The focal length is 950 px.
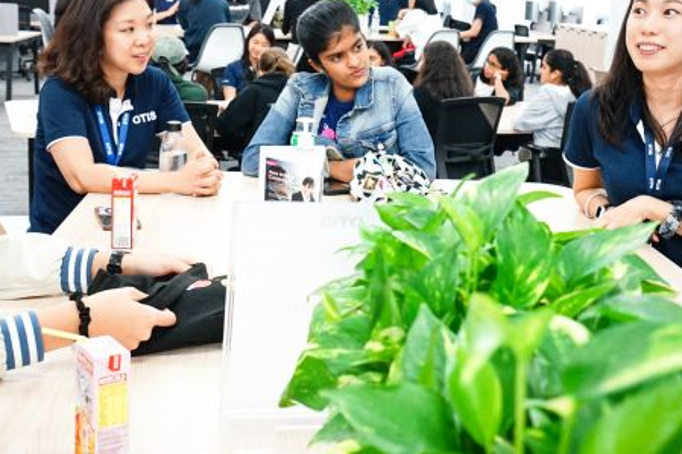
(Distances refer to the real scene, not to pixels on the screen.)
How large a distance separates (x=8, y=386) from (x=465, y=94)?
3.76 m

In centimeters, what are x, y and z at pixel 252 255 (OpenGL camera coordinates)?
(-13, -4, -143)

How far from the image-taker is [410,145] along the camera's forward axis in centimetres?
306

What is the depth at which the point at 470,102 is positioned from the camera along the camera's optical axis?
184 inches

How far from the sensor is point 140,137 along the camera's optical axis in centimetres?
303

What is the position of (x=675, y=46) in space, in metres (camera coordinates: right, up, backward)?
(0.80, 0.43, -2.26)

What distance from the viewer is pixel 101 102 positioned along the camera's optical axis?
2906mm

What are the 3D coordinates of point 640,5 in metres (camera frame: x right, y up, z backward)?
(0.73, 0.54, -2.30)

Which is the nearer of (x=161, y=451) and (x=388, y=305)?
(x=388, y=305)

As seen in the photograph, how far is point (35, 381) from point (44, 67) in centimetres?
162

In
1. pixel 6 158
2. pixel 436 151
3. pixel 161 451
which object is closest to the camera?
pixel 161 451

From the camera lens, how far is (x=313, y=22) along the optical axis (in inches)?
114

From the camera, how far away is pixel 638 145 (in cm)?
237

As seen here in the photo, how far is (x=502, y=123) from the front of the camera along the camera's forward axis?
17.6 feet

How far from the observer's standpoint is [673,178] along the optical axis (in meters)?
2.31

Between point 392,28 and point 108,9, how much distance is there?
7672 millimetres

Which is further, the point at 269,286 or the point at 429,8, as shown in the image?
the point at 429,8

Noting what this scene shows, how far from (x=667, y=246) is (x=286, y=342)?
1.37 m

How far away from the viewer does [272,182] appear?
2.41 metres

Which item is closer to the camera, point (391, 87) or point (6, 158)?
point (391, 87)

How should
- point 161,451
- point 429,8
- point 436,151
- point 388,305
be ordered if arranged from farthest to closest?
1. point 429,8
2. point 436,151
3. point 161,451
4. point 388,305

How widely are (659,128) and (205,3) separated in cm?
708

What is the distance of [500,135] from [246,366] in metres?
4.37
